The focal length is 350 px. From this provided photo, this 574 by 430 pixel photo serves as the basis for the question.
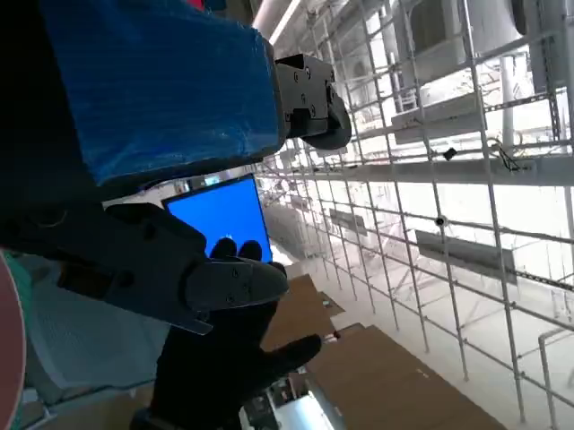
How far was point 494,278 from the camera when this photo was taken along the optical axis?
3.114 metres

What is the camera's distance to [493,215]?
9.525ft

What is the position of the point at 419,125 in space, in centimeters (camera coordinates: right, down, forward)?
(126.6, -87.0, 332.6)

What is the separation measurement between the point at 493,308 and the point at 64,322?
339.4cm

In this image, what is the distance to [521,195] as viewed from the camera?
8.843 ft

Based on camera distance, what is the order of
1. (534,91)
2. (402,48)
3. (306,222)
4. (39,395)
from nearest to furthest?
(39,395)
(534,91)
(402,48)
(306,222)

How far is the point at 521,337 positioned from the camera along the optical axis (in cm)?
292.7

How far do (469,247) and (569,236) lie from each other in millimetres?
869

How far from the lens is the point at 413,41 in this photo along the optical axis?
10.176ft

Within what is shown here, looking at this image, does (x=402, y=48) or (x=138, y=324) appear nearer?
(x=138, y=324)

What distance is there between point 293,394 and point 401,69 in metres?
3.614

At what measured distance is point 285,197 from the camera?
624.5cm

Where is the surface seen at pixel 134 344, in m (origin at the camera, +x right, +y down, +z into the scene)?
(-0.487, 0.411, 1.129)

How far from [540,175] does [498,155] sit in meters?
0.352

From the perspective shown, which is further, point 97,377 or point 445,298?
point 445,298

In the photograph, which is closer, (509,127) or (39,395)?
(39,395)

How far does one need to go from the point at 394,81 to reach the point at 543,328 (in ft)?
8.380

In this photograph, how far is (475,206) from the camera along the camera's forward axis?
309.6cm

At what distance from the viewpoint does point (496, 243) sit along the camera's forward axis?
9.723 ft

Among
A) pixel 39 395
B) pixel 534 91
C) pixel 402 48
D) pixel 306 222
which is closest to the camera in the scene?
pixel 39 395

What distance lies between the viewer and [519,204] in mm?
2734

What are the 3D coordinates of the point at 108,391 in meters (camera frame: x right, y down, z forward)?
(-0.584, 0.574, 1.144)

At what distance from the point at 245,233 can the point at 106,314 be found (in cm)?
63.2
